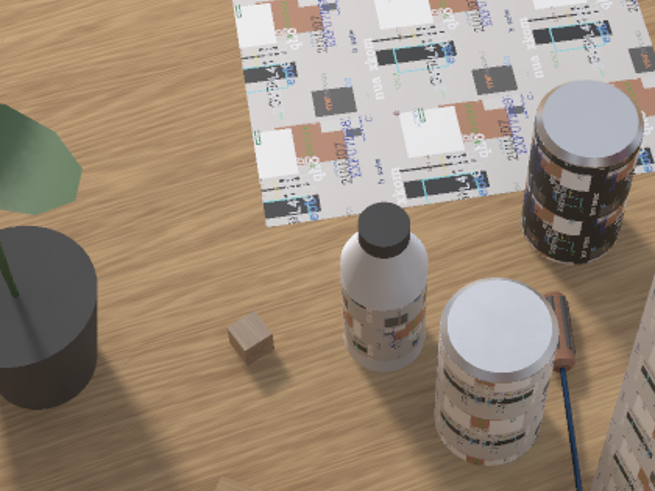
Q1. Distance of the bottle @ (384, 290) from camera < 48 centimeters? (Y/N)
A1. N

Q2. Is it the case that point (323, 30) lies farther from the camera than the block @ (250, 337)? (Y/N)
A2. Y

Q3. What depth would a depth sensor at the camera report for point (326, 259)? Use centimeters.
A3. 98.6 centimeters

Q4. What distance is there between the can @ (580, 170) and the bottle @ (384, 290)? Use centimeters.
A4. 13.9 centimeters

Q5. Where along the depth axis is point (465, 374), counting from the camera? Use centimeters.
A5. 81.0 centimeters

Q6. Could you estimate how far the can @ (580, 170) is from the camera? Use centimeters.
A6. 88.0 centimeters

